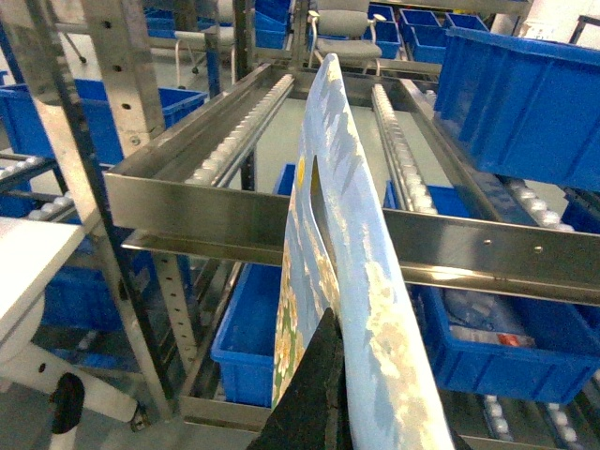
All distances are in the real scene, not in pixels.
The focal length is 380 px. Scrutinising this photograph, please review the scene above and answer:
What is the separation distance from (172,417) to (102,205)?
808 mm

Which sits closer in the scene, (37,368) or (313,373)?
(313,373)

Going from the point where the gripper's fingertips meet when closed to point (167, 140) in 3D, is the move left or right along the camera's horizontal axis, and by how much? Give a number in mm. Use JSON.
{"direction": "left", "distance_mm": 216}

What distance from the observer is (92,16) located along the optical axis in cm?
44.8

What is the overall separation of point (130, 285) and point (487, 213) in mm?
654

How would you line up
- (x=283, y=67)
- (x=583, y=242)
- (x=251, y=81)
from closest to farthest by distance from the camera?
(x=583, y=242)
(x=251, y=81)
(x=283, y=67)

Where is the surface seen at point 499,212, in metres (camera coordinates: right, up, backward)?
(0.275, 0.027, -0.543)

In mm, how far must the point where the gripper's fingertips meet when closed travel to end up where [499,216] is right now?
502

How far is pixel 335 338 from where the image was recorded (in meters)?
0.081

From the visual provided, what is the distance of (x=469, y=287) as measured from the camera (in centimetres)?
47.4

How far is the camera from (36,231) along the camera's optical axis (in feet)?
2.043

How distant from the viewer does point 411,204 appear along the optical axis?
57.8cm

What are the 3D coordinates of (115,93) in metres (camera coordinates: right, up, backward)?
(-0.262, 0.188, -0.511)

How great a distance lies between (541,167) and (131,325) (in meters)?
0.821

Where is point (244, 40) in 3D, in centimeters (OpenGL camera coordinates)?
(-16.7, 49.8, -98.2)

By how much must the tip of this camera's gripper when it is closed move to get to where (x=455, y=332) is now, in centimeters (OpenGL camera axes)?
(33.1, -21.2, -77.0)

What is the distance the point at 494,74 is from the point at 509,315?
0.662m

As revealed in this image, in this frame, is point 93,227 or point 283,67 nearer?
point 93,227

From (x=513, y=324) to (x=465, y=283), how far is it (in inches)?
23.67

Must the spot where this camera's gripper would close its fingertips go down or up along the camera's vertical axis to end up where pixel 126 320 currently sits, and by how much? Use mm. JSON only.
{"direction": "down", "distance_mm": 167}

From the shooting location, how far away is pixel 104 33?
1.507 ft

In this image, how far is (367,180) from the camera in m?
0.085

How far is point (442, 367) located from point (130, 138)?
775mm

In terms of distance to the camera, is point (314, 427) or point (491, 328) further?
point (491, 328)

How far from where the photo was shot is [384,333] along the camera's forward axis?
0.229ft

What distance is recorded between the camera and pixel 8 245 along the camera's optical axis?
591 mm

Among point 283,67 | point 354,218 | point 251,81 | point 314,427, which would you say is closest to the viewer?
point 314,427
